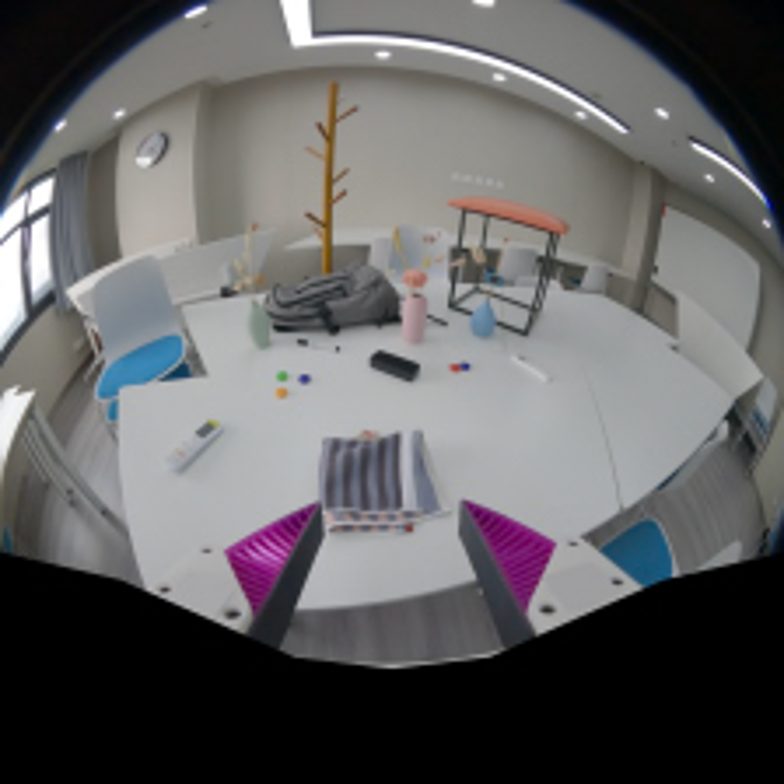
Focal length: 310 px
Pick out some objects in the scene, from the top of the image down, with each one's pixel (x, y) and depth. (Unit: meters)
1. wooden coat rack: [327, 159], 1.080 m
2. blue white chair: [379, 250], 2.096 m
3. blue white chair: [519, 267], 2.568 m
4. blue white chair: [593, 281], 2.804 m
5. gray backpack: [355, 295], 0.969 m
6. pink vase: [414, 309], 0.883 m
7. blue vase: [481, 323], 0.993 m
8. green vase: [260, 327], 0.842 m
9. white remote control: [211, 428], 0.585 m
10. striped folded cloth: [383, 484], 0.523 m

